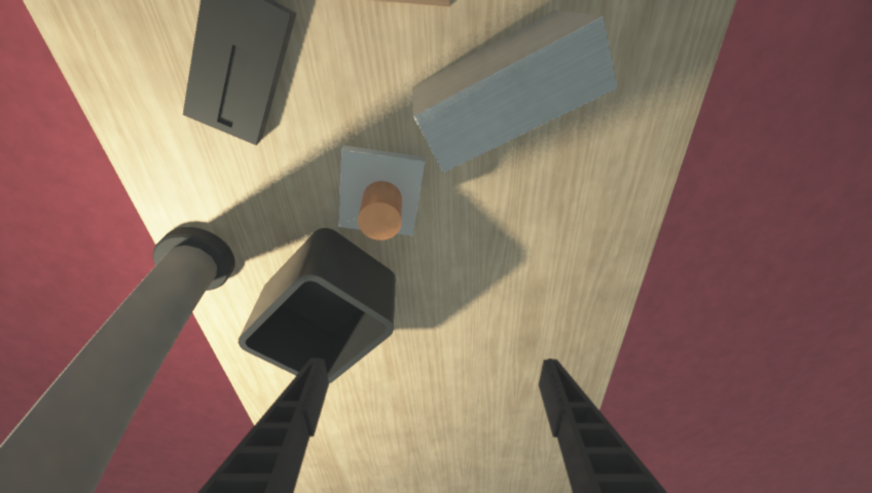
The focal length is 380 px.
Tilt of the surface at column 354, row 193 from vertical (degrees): 90
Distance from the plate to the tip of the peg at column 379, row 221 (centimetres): 5.5
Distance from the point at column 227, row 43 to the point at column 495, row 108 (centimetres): 25.3
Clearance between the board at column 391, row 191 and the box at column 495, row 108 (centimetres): 2.9
